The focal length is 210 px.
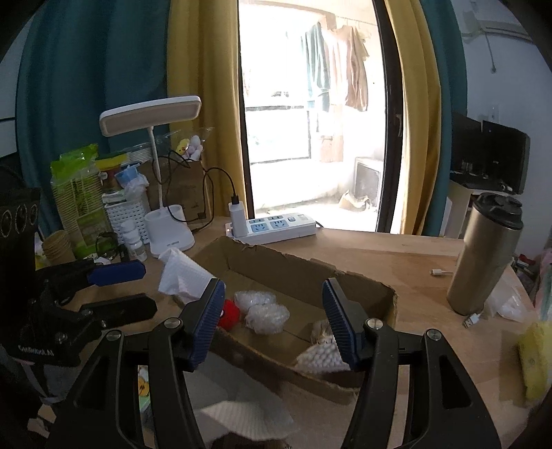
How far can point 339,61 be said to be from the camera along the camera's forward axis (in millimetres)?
1175

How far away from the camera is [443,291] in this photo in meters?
0.248

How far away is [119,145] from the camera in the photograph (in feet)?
1.692

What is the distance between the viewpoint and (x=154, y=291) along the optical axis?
31.2 cm

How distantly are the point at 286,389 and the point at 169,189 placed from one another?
46.0cm

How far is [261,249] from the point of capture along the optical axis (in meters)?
0.290

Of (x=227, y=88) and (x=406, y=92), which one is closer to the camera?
(x=227, y=88)

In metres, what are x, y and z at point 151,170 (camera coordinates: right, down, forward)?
(-0.288, -0.133, 0.436)

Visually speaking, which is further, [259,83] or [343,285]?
[259,83]

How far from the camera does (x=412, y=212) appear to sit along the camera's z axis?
0.789 m

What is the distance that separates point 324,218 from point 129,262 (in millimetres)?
2053

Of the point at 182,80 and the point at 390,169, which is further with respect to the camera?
the point at 390,169

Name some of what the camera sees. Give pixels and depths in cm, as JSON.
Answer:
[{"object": "lamp", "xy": [165, 227], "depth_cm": 42.0}, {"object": "open cardboard box", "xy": [296, 263], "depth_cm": 26.4}, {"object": "red plush ball", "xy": [229, 314], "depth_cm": 24.0}, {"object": "white cloth", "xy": [182, 273], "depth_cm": 22.8}, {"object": "cotton-swab pack", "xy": [322, 356], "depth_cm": 15.6}]

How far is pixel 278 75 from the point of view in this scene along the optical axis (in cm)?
138.6

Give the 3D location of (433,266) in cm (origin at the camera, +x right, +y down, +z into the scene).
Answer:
(29.4, 7.5, 30.4)

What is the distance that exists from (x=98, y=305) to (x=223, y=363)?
0.543 ft

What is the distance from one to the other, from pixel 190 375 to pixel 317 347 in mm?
150

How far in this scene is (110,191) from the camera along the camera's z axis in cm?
37.8
